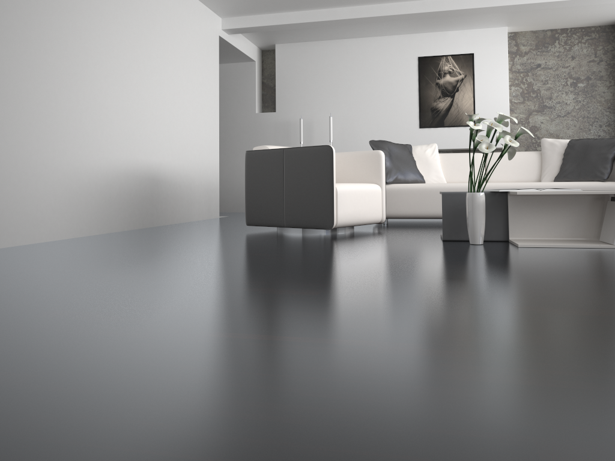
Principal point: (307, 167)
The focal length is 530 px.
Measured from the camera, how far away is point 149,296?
1.72 metres

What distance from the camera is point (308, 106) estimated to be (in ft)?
25.3

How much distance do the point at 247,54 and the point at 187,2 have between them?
1.91m

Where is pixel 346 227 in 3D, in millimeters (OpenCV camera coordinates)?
(290, 451, 3964)

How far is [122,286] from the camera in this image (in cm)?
189

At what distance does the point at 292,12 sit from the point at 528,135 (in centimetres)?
364

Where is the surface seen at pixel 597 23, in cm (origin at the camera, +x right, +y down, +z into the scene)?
(386, -190, 702)

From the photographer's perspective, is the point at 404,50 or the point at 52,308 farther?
the point at 404,50

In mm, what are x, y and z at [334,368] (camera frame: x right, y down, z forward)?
(52, 385, 1008)

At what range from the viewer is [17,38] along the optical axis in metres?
3.37

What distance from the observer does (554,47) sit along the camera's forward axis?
285 inches

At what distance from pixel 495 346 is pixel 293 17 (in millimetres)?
5772

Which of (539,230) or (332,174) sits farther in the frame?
(332,174)

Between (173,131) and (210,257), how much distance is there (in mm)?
2962

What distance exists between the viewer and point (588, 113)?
7.11m

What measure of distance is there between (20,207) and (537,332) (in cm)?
319

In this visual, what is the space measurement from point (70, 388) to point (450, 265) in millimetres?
1749

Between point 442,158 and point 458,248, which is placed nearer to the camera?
point 458,248

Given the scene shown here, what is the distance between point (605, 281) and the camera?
191cm

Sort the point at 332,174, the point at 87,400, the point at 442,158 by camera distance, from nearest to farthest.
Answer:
the point at 87,400 < the point at 332,174 < the point at 442,158

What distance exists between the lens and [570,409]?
813 mm

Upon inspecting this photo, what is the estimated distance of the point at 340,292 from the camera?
1.76m

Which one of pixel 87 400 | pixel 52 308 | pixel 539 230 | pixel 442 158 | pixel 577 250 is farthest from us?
pixel 442 158
